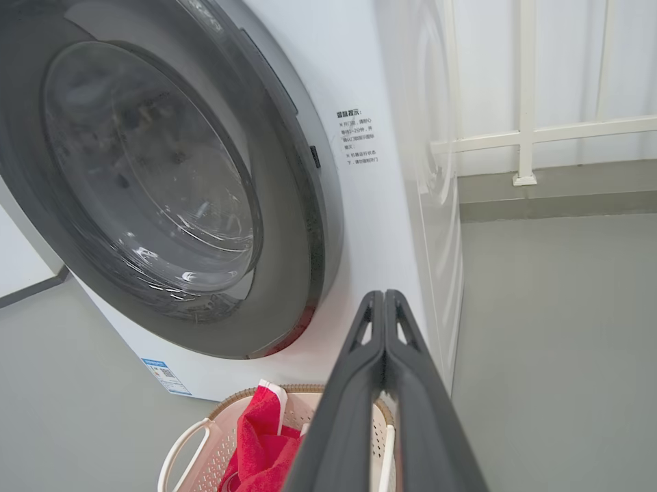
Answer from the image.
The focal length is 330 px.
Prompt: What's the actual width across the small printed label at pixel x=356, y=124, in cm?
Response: 3

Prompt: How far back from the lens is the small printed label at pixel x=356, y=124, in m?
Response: 0.30

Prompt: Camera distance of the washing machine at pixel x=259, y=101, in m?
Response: 0.27

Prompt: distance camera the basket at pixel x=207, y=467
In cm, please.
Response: 51

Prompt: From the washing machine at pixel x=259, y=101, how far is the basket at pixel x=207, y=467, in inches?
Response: 21

